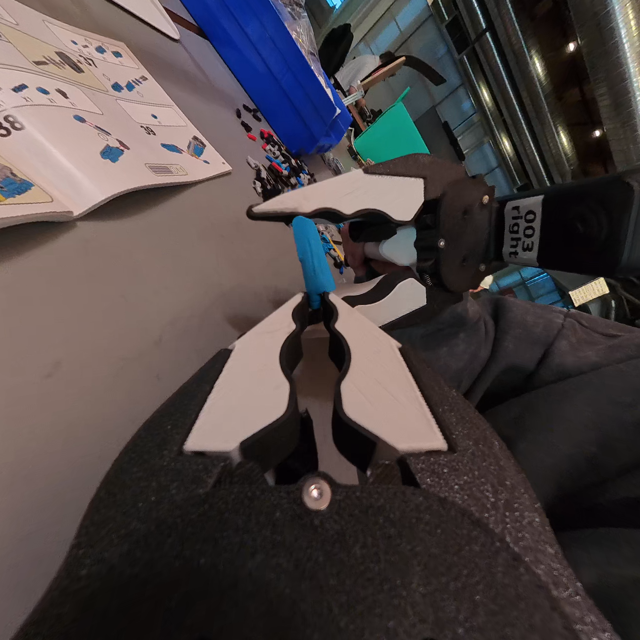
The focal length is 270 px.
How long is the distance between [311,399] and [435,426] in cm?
16.1

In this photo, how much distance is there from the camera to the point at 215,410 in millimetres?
72

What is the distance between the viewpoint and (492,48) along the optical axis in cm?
413.9

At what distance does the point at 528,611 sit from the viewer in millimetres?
39

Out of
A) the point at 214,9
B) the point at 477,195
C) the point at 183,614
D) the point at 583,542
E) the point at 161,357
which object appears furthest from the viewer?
the point at 214,9

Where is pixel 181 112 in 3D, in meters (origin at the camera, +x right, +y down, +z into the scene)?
(-0.134, -0.202, 0.261)

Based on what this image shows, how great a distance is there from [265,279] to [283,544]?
8.65 inches

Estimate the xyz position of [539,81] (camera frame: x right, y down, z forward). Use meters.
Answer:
(3.071, -3.341, 3.762)

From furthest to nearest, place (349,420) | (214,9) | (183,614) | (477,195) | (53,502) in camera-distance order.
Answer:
(214,9) > (477,195) > (53,502) > (349,420) > (183,614)

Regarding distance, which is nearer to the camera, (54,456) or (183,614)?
(183,614)

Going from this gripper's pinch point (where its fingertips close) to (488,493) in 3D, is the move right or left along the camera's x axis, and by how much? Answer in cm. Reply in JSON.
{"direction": "right", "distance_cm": 3.5}

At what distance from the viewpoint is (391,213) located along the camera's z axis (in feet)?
0.503

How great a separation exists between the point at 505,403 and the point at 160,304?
1.277 feet

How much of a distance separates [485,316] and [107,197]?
39.4 cm

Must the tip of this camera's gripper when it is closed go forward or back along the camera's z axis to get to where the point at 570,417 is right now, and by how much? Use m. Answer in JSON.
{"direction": "forward", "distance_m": 0.127}

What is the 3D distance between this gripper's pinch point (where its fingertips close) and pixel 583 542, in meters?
0.318

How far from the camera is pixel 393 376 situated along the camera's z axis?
8.3 centimetres

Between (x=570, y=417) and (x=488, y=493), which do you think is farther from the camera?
(x=570, y=417)

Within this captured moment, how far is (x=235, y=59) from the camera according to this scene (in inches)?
16.30

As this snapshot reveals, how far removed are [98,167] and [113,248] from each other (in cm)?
4.5

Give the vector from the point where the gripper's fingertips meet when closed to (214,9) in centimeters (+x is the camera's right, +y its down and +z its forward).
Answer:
(-15.2, -43.3, 23.5)

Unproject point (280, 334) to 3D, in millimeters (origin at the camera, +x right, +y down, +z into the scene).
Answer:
(-15, 5, 101)

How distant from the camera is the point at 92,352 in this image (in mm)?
120

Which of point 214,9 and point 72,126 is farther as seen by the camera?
point 214,9

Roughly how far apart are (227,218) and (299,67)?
0.324m

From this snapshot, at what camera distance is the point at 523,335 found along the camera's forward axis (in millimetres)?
330

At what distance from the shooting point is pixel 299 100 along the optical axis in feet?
1.380
